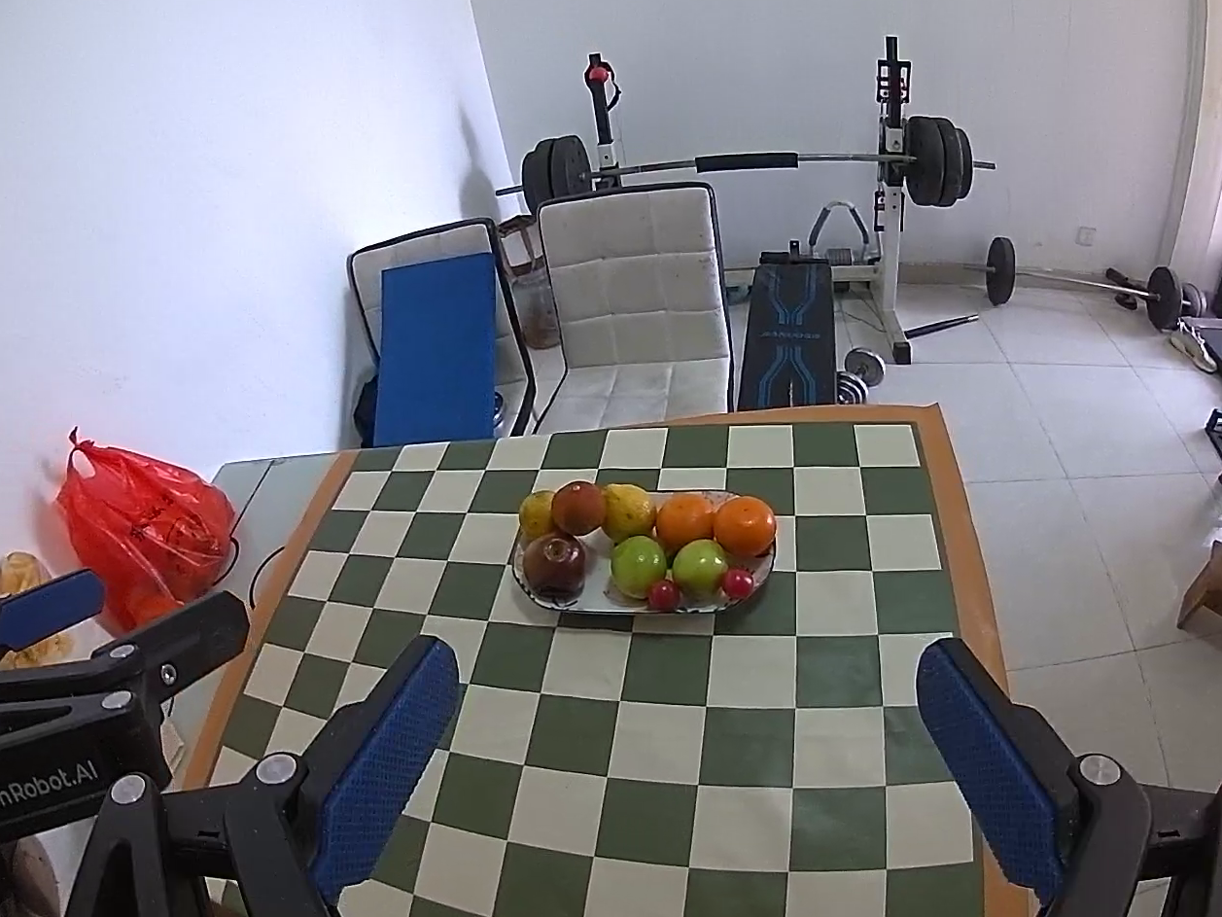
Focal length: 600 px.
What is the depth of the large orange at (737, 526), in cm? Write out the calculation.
Actual size ≈ 6.1 cm
Endpoints: (714, 526), (776, 526)
Apparent size = 776 − 714 = 62 px
Distance from the camera = focal length × actual size ÷ apparent size = 600 × 6.1 ÷ 62 = 59.0 cm
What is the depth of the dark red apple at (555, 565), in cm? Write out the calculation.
Actual size ≈ 6.4 cm
Endpoints: (555, 533), (555, 596)
Apparent size = 596 − 533 = 63 px
Distance from the camera = focal length × actual size ÷ apparent size = 600 × 6.4 ÷ 63 = 61.0 cm
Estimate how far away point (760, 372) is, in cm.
180.9
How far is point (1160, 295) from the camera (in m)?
1.971
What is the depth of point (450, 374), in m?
1.247
